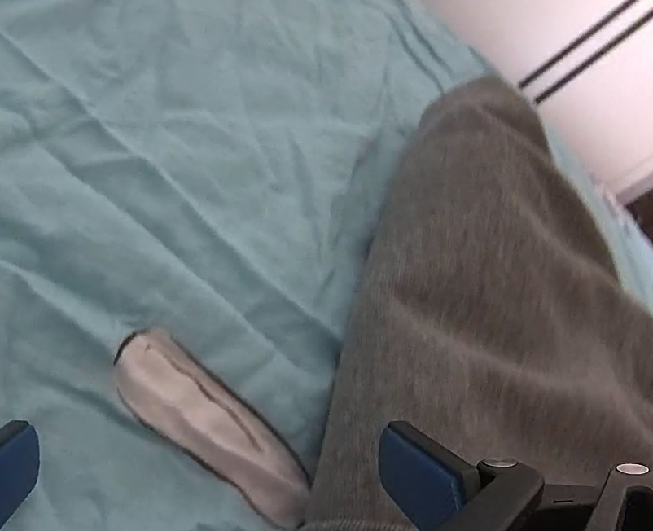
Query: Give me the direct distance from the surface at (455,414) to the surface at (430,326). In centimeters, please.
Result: 3.4cm
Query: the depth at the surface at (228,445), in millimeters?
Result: 176mm
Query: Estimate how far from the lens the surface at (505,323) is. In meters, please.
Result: 0.230m
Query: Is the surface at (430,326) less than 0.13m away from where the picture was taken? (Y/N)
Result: N
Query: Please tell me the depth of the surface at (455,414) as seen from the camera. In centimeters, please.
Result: 19.8cm
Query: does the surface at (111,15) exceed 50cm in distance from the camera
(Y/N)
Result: N
